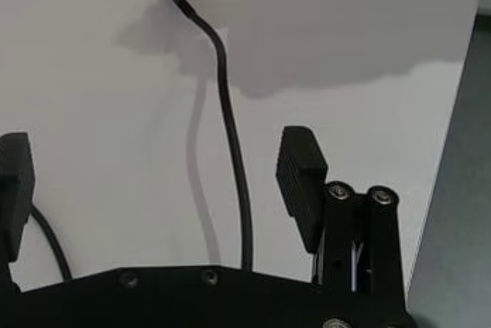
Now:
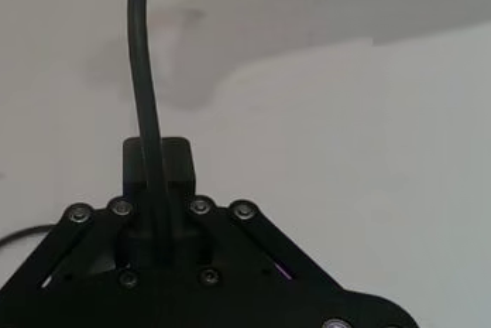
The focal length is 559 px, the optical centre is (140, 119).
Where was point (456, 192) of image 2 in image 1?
hidden
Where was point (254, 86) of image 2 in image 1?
[196, 68]
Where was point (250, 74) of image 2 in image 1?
[193, 54]
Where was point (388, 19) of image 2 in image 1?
[333, 29]
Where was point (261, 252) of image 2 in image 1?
on the gripper
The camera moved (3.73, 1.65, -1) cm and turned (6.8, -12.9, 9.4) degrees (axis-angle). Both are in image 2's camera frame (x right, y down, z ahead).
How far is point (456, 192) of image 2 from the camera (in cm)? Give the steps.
Match in image 1: hidden, so can't triangulate
Depth by eye ~ 23.6 cm
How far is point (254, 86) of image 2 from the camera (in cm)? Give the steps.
Match in image 1: (196, 68)
Lens distortion: small
With the camera's turn undone = (196, 68) rotated by (-6.8, 12.9, -9.4) degrees = (323, 114)
Shift in x = 323 - 254 = 69 px
Pixels from centre = 323 - 140 = 183 px
Depth = (focal length * move right - pixels from centre * move ahead) / shift = (559 * 3.73 - 183 * (-1)) / 69 = (2085.07 - (-183)) / 69 = 2268.07 / 69 = 32.9 cm
